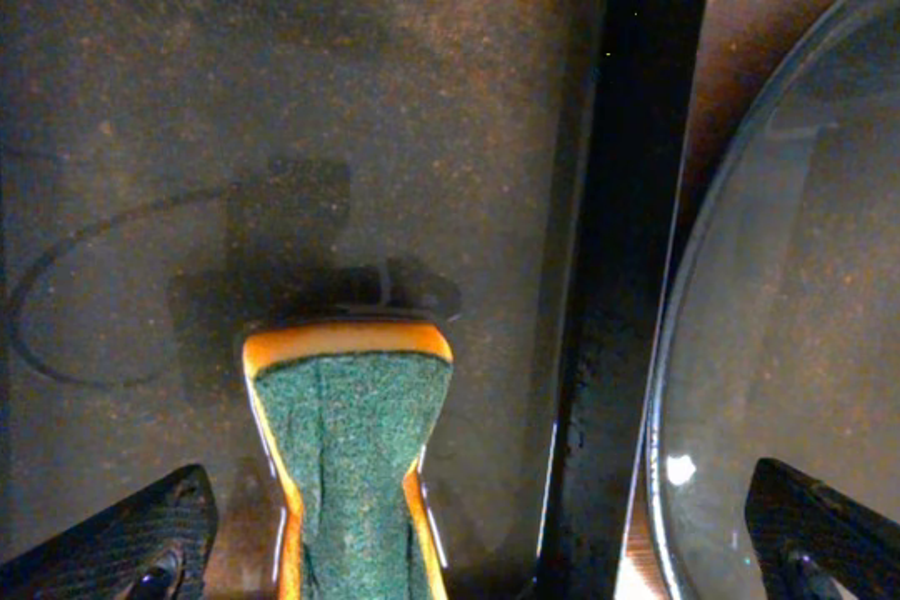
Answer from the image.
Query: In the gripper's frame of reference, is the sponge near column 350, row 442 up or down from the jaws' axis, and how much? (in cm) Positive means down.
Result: 2.0
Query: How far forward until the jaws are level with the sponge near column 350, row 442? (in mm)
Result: 37
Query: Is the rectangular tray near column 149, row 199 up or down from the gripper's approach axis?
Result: up
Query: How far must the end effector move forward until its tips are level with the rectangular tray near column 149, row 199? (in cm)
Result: 6.9
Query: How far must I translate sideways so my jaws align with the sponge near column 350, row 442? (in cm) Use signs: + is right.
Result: -3.3
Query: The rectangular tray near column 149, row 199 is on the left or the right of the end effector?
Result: left
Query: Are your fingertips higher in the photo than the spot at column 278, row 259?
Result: no
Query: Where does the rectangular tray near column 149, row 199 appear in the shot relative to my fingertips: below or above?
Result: above
